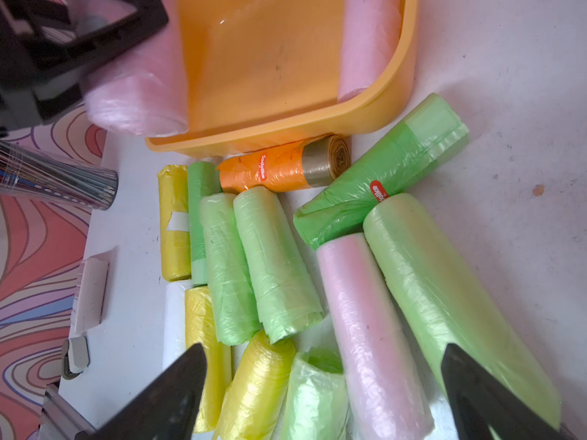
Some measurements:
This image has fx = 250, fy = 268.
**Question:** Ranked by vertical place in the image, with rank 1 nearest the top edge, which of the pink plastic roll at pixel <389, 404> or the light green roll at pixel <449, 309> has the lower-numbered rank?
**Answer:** the light green roll

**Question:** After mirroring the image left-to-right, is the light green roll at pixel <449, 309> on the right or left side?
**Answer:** left

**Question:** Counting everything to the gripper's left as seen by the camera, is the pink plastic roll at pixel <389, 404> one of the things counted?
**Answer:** no

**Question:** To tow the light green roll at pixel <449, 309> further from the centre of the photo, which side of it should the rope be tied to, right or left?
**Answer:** right

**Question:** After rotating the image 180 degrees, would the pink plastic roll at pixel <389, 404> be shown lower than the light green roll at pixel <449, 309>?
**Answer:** no

